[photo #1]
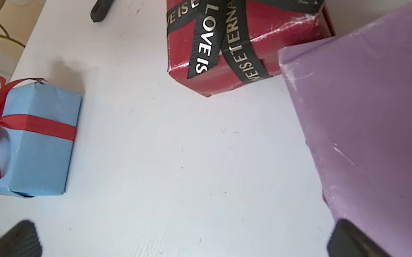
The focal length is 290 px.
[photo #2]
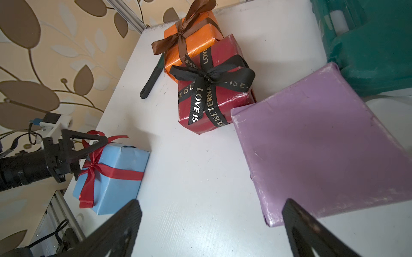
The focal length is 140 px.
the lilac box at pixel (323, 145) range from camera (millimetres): 151
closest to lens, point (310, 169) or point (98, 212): point (310, 169)
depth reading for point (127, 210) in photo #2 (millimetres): 84
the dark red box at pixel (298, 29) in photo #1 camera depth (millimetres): 210
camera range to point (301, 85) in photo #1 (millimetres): 197
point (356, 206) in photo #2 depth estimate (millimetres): 127
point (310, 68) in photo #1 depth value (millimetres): 195
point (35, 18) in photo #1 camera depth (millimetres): 661
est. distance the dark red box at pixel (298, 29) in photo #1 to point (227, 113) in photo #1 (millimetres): 120
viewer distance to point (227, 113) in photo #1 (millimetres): 309
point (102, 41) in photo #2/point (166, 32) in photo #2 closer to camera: point (166, 32) in photo #2
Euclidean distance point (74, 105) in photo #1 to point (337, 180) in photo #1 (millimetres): 376
